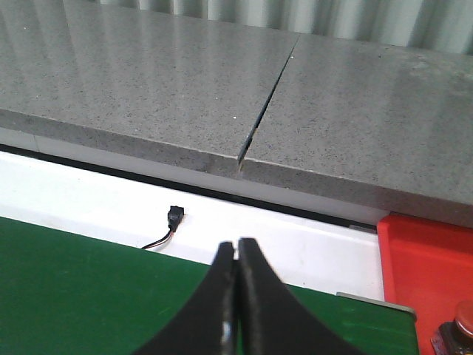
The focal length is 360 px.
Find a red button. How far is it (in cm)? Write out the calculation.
Position in the image: (463, 312)
Edge pixels: (464, 300), (464, 333)
Span in pixels = 333 − 300 = 33 px
Actual span ≈ 3.2 cm
Distance = focal length × actual span ÷ span in pixels = 360 × 3.2 ÷ 33 = 34.9 cm
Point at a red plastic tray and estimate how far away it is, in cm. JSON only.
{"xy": [426, 254], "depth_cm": 51.4}
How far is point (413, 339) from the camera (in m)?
0.344
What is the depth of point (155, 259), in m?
0.396
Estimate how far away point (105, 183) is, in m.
0.601
